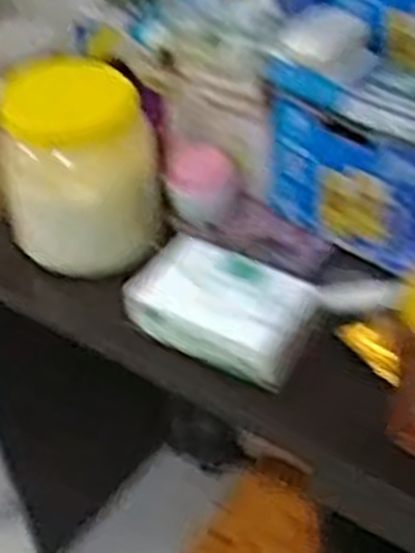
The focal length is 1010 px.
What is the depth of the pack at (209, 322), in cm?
90.8
